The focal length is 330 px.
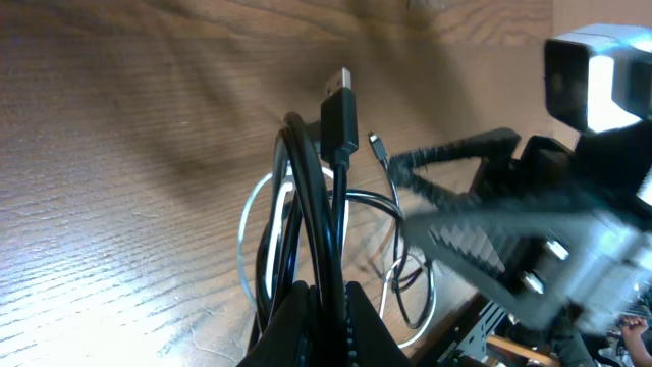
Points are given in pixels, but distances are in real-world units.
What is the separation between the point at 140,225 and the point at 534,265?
0.695 ft

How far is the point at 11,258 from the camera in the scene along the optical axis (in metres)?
0.160

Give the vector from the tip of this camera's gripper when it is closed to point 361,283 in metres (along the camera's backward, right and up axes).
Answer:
(-0.245, 0.034, -0.069)

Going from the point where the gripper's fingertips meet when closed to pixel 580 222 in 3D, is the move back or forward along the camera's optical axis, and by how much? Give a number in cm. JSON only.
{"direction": "forward", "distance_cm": 3.2}

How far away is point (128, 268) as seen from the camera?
7.70 inches

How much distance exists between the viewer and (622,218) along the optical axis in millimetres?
132

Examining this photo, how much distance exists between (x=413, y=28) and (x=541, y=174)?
0.264m

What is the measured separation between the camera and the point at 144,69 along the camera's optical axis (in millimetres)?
194

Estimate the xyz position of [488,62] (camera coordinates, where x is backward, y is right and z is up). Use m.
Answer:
(-0.513, 0.249, 0.189)

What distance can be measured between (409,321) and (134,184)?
34.6cm

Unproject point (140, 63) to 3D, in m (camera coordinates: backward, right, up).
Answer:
(-0.192, -0.110, 0.070)

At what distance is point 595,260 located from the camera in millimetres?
136

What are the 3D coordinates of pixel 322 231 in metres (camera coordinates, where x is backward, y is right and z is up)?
(-0.081, -0.002, -0.012)

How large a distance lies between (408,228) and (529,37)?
66.3 cm

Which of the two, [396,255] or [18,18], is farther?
[396,255]

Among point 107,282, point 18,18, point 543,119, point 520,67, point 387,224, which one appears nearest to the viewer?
point 18,18

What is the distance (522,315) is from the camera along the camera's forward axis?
0.493 ft

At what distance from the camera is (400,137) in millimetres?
369

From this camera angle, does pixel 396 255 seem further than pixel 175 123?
Yes

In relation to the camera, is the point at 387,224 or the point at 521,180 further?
the point at 387,224

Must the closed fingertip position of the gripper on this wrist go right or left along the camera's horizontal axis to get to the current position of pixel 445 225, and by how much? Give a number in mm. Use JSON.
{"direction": "right", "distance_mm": 53}

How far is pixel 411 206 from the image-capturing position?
384 mm

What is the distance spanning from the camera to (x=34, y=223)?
0.165 m

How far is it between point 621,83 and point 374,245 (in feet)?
0.825

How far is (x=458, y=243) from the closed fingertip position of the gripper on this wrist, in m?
0.083

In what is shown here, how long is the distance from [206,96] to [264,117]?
1.81 inches

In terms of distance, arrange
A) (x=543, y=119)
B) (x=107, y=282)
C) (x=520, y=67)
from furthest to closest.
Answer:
(x=543, y=119) > (x=520, y=67) > (x=107, y=282)
